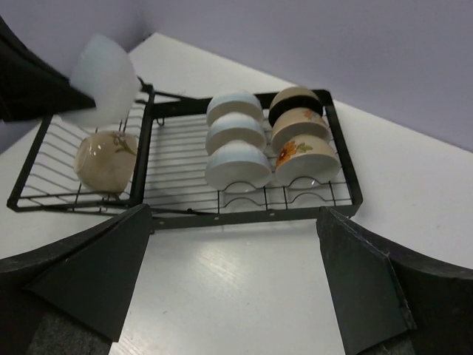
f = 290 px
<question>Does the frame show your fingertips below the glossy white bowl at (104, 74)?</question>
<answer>yes</answer>
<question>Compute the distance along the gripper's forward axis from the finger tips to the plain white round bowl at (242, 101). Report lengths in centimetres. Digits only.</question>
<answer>38.6</answer>
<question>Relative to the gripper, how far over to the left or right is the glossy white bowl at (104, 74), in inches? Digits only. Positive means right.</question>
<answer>-6.0</answer>
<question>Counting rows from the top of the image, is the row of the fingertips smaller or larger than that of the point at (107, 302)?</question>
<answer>smaller</answer>
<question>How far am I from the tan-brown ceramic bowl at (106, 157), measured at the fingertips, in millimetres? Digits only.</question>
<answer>358</answer>
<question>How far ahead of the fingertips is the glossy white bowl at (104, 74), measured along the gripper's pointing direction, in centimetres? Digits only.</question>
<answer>21.2</answer>
